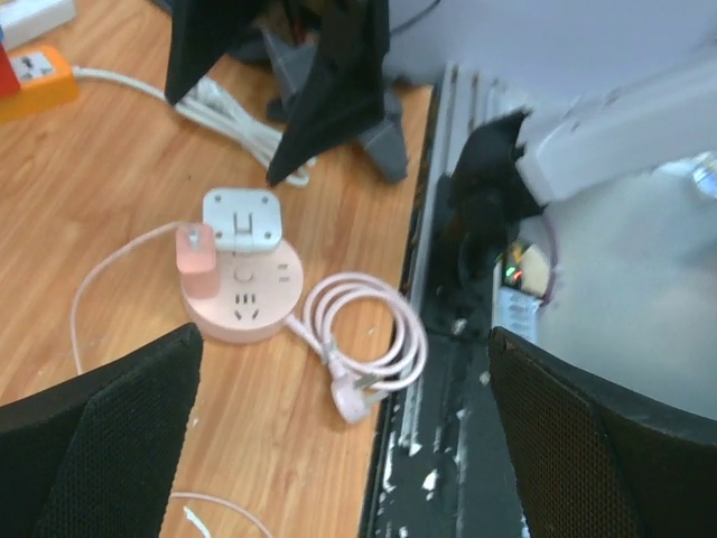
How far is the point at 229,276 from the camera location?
0.393 m

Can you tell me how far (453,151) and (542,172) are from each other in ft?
0.790

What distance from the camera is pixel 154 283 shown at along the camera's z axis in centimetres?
40.5

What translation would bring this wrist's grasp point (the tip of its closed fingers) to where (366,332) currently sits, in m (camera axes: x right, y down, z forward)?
(0.012, 0.036, 0.283)

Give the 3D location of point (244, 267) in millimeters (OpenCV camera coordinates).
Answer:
(-95, -1, 399)

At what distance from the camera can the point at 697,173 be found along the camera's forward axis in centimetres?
67.9

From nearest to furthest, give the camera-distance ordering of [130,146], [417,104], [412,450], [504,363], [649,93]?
1. [504,363]
2. [649,93]
3. [412,450]
4. [130,146]
5. [417,104]

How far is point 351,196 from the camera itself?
50.9 cm

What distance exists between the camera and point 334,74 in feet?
0.782

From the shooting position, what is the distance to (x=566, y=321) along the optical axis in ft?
1.620

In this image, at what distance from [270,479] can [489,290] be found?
0.268 meters

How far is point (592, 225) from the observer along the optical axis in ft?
1.889

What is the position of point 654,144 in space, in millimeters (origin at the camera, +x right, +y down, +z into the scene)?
(190, -80, 315)

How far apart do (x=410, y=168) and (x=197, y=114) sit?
0.775 feet

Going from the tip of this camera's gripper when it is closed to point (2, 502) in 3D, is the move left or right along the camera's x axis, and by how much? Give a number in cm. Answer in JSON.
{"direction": "left", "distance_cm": 4.3}

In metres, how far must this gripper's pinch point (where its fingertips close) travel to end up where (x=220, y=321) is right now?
0.247

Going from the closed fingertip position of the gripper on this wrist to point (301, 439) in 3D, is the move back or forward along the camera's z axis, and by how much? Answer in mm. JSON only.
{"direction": "forward", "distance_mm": 222}

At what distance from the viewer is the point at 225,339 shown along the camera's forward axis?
390 mm

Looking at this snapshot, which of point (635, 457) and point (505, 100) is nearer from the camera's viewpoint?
point (635, 457)

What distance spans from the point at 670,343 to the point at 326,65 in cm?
47.5

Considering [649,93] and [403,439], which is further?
[403,439]

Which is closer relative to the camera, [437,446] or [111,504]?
[111,504]

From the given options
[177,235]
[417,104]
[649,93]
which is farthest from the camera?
[417,104]

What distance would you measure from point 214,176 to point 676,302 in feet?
1.702

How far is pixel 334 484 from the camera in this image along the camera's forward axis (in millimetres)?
360

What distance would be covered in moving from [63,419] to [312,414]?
1.051 ft

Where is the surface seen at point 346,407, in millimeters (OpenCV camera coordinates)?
(-9, 104, 363)
